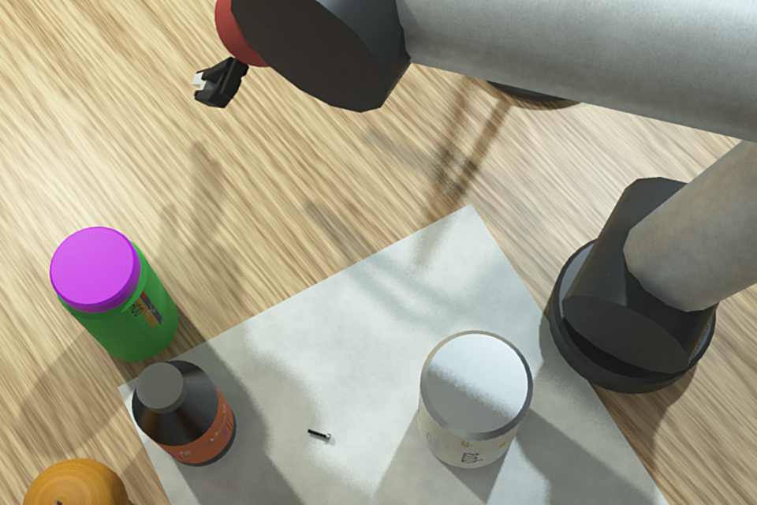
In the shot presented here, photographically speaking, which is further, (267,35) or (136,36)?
(136,36)

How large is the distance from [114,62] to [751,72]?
0.615m

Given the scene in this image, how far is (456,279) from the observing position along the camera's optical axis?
2.549 feet

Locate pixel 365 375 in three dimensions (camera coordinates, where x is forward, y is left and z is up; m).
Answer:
(0.748, 0.010, -0.095)

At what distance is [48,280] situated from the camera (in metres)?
0.786

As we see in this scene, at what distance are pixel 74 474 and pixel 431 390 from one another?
253 mm

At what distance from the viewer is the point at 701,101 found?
41.5cm

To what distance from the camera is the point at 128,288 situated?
0.649 m

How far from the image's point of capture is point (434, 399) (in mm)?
628

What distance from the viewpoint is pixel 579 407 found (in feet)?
2.411

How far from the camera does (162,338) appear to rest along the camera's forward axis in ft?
2.428

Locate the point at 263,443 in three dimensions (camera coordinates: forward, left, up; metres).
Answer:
(0.730, 0.086, -0.144)

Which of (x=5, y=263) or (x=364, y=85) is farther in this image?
(x=5, y=263)

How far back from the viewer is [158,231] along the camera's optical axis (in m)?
0.801

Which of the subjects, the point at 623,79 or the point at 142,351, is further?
the point at 142,351

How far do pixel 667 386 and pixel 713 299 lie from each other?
159mm

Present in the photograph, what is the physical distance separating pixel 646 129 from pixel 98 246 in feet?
1.517
